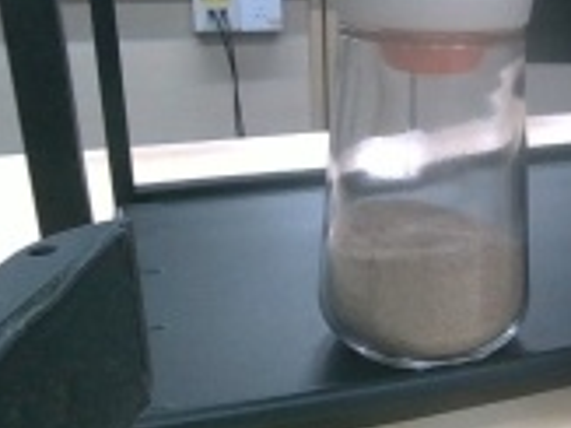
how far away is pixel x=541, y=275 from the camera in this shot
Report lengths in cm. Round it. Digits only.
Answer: 32
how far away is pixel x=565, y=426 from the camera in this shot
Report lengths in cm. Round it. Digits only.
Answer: 25
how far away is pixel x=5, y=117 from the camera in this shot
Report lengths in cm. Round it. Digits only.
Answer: 168
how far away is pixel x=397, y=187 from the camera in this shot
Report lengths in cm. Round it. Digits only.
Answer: 24
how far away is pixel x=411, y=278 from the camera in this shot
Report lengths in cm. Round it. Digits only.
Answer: 24
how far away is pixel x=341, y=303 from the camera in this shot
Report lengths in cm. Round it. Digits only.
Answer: 26
